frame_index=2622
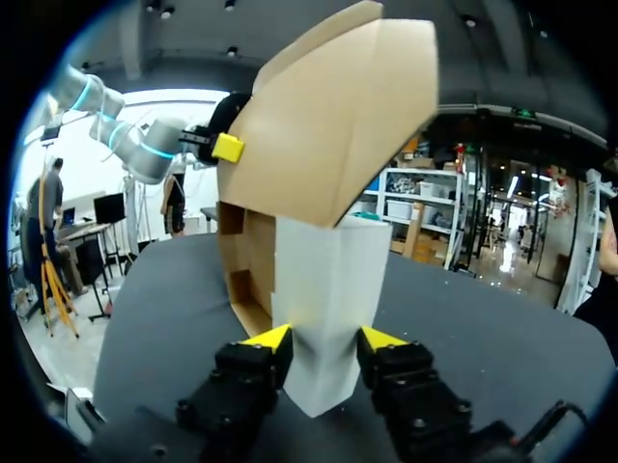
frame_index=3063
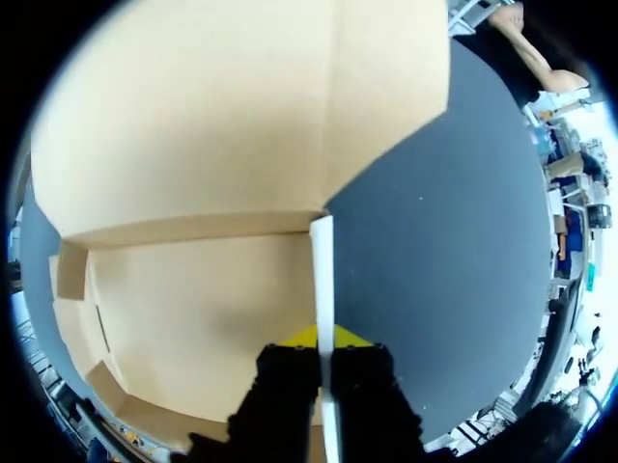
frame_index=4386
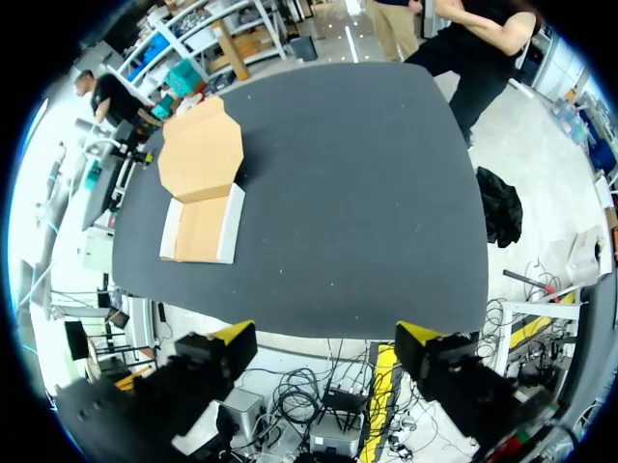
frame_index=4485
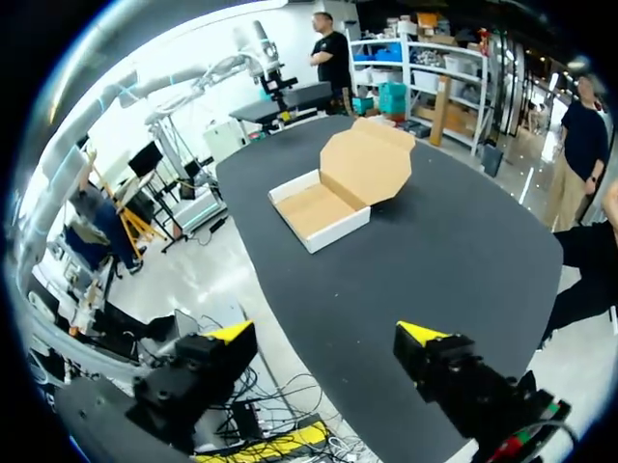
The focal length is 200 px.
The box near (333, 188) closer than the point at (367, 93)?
yes

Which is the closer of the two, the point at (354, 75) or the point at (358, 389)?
point at (358, 389)

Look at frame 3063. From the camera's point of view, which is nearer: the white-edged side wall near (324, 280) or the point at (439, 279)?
white-edged side wall near (324, 280)

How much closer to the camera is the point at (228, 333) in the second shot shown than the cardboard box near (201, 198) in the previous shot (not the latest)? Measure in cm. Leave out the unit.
27.3

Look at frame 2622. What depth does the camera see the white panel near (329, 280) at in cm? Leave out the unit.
8.3

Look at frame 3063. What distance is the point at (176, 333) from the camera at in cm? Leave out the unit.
10.5

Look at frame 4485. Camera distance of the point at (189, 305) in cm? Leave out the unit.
123.3

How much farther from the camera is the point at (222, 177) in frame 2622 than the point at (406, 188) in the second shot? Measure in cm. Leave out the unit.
8.1

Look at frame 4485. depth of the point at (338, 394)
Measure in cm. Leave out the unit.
23.0

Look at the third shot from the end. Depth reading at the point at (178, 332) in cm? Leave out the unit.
10.5

